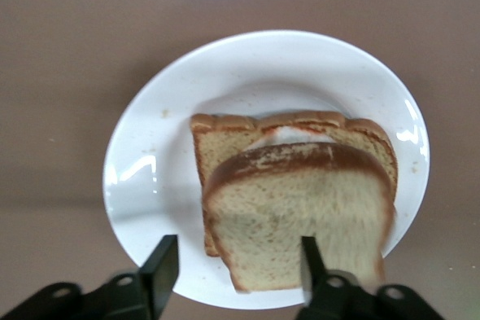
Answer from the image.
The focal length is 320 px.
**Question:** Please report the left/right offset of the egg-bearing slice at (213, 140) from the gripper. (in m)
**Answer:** 0.020 metres left

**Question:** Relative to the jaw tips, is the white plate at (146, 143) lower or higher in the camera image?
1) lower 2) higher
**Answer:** 2

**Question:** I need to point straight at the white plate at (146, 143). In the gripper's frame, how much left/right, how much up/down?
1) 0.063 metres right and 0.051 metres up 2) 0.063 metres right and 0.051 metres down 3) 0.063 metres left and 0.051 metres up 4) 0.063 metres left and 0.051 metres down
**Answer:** 3

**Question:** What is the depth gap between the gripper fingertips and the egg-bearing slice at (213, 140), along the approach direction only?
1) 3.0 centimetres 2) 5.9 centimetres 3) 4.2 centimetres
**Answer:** 3

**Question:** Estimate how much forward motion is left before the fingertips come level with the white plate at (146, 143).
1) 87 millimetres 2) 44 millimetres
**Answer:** 2

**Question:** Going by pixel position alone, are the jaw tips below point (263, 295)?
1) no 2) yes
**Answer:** 1

